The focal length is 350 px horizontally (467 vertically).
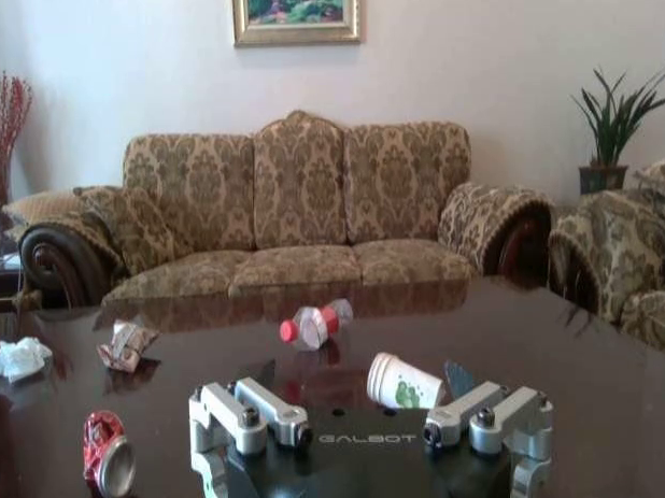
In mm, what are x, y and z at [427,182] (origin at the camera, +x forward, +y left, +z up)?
(1988, -544, 287)

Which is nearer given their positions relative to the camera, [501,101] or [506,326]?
[506,326]

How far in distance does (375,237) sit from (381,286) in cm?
93.6

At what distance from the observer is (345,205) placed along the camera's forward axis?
6.591 ft

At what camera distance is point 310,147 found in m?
2.01

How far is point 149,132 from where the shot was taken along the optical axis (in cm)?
222.3

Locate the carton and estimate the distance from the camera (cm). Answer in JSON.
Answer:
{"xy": [405, 381], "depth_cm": 48.7}

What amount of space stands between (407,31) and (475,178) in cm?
83.9

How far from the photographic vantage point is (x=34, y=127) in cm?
221.7

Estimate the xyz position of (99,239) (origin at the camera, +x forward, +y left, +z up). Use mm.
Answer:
(1493, 992, 31)

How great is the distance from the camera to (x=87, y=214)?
155.0cm

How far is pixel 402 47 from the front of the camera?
7.297 feet

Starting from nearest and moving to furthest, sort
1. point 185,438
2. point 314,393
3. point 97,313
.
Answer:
point 185,438
point 314,393
point 97,313

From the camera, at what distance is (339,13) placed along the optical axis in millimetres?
2181

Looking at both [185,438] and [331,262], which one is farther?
[331,262]

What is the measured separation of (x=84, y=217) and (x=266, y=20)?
4.399ft

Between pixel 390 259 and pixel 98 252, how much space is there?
1239mm

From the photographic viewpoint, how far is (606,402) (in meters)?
0.49
